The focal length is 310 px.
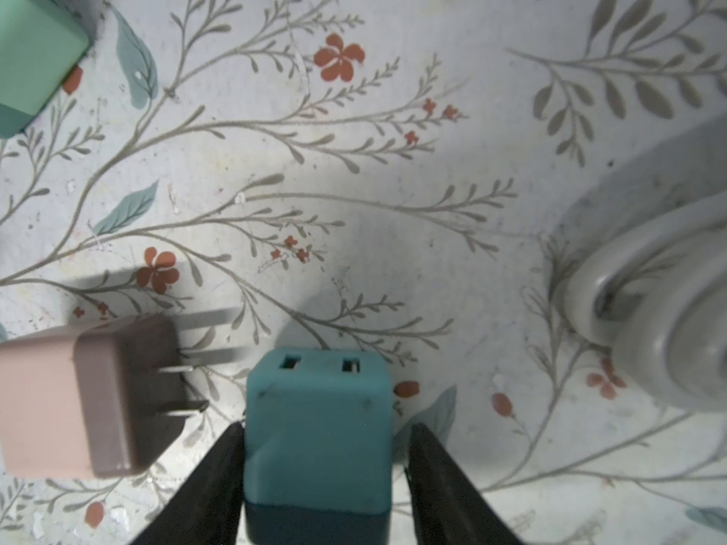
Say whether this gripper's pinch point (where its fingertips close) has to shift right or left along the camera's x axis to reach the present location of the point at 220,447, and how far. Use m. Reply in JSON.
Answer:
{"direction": "left", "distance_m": 0.028}

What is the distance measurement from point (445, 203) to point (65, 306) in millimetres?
142

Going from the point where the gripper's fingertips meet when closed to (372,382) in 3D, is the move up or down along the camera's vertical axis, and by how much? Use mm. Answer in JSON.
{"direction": "up", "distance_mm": 22}

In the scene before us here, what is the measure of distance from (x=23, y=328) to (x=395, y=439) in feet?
0.48

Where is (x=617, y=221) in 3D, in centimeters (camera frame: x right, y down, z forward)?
(7.8, -1.5, 10.4)

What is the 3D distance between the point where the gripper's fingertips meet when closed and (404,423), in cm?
2.7

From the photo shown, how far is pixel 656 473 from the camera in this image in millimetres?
111

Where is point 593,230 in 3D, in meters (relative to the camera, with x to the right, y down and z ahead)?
(0.071, -0.012, 0.104)

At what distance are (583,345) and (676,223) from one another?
0.131 ft

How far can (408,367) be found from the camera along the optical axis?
0.351ft

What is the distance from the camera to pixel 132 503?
4.33 inches

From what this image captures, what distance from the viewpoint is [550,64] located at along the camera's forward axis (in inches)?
3.91

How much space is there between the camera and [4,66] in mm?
77

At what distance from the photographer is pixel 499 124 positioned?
0.330 feet

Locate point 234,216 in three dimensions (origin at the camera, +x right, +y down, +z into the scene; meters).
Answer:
(-0.045, -0.018, 0.101)

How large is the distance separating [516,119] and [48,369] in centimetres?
15.7

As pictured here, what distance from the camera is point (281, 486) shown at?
0.263 feet

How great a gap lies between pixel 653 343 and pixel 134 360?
139mm

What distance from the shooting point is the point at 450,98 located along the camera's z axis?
99 mm

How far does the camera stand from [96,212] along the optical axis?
0.327 ft

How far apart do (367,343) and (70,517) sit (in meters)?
0.14

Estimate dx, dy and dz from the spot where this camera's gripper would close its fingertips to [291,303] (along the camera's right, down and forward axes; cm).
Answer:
(-1.5, -3.9, 0.9)
